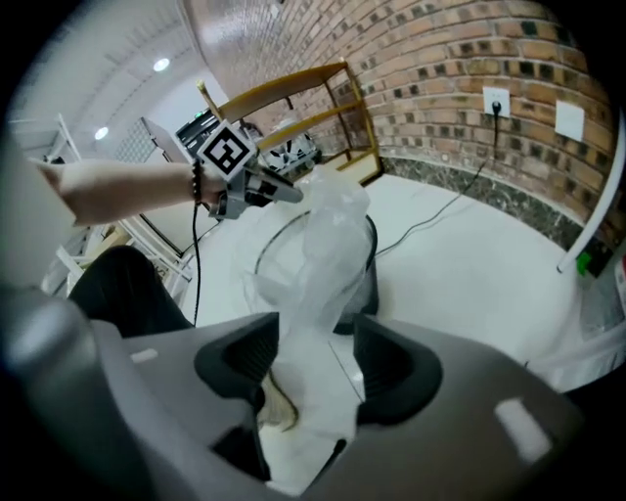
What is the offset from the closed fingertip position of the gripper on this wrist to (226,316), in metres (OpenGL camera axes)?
(-0.421, -0.286, -0.499)

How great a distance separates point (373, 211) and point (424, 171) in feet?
1.16

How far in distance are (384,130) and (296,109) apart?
1077mm

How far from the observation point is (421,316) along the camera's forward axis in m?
0.31

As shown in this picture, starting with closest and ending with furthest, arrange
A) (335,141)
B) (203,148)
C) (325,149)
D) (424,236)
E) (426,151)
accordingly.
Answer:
1. (203,148)
2. (424,236)
3. (426,151)
4. (335,141)
5. (325,149)

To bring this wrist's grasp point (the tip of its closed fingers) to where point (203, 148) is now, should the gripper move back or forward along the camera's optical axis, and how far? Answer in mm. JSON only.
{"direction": "forward", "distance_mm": 51}

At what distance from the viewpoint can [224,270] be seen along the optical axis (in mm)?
910

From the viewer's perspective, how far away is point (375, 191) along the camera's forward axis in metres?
0.77

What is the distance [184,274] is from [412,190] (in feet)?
5.83

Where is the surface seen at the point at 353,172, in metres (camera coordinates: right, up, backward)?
(0.208, 0.402, -0.753)

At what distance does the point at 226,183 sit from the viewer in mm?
204

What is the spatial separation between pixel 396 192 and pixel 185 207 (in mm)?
2328

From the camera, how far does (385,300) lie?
1.259ft

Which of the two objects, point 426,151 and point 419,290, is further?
point 426,151

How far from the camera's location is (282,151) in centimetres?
131.9

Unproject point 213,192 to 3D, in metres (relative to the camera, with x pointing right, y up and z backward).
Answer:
(-0.174, 0.091, -0.215)

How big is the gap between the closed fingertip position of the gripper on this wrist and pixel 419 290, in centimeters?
39.7

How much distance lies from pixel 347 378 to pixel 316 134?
170.2cm

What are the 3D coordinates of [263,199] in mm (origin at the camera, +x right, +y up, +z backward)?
(-103, 92, -276)

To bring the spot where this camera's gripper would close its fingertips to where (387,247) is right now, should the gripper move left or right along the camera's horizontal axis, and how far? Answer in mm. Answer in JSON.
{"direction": "right", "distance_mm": 266}

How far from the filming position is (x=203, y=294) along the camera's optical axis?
0.83 metres

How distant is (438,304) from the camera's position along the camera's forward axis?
1.011 feet

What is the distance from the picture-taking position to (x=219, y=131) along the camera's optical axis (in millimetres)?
155

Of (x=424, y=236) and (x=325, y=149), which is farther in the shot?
(x=325, y=149)

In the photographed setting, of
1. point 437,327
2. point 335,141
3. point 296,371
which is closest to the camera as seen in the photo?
point 437,327

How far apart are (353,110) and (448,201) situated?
0.75 metres
